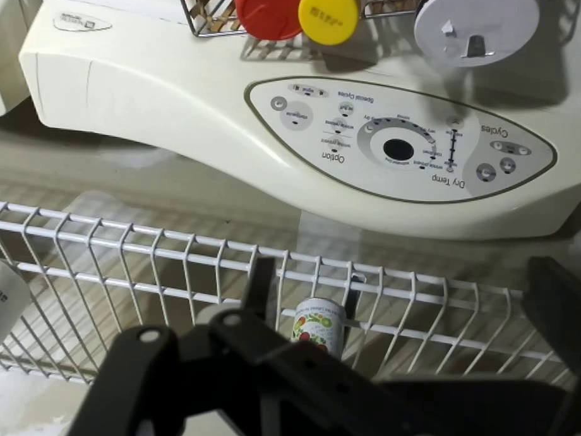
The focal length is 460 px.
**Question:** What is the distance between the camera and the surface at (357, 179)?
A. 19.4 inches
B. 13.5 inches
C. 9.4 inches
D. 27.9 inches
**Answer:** A

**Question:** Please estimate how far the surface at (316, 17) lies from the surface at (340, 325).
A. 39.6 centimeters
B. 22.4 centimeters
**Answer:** B

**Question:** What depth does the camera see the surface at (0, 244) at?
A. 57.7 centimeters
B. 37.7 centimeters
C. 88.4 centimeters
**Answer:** B

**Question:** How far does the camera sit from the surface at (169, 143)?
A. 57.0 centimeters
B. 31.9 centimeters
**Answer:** A

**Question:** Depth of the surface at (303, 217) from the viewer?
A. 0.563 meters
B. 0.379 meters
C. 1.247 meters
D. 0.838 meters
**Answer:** D

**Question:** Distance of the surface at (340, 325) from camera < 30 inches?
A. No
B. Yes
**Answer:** B

